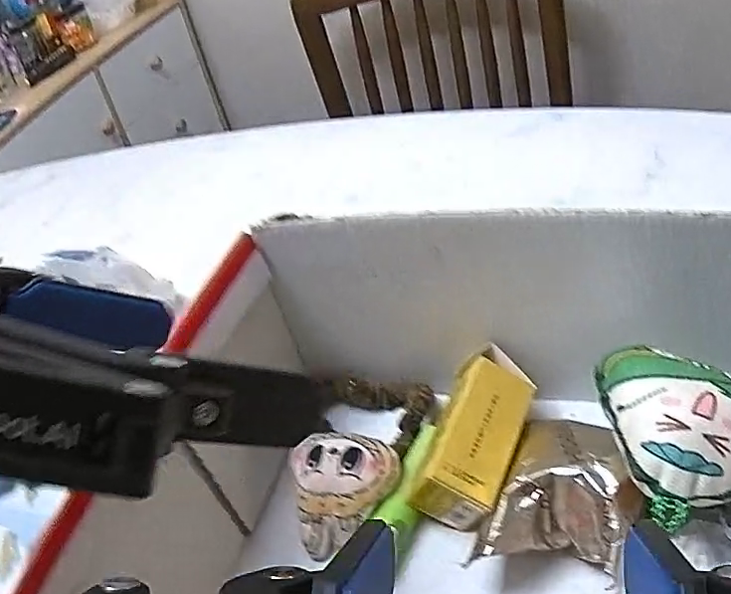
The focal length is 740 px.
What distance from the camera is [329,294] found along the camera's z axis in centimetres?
36.4

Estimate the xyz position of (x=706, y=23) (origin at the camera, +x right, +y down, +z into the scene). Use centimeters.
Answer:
(55.7, -48.1, 111.4)

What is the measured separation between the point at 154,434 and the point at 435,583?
206 mm

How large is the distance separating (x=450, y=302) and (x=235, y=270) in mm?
101

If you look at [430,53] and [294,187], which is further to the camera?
[430,53]

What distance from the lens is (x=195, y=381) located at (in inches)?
6.06

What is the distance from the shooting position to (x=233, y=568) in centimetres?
33.4

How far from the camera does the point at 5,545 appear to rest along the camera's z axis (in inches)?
15.57

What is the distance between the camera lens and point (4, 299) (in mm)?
209

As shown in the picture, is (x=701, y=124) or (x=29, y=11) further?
(x=29, y=11)

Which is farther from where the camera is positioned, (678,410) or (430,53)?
(430,53)

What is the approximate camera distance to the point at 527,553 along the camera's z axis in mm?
296

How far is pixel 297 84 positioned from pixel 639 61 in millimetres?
657

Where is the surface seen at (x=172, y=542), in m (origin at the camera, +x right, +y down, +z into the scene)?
(-0.085, 0.101, 0.297)

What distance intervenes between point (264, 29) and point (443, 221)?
3.954ft

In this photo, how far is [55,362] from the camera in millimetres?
126

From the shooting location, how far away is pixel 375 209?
551 mm

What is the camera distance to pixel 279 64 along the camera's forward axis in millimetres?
1431

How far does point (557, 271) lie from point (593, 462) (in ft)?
0.283

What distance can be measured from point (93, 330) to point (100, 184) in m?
0.588

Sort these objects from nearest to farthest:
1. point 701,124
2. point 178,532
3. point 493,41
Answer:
point 178,532
point 701,124
point 493,41

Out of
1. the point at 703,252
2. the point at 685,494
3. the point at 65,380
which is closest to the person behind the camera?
the point at 65,380

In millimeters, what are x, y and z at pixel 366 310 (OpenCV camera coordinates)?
(0, 7, 364)
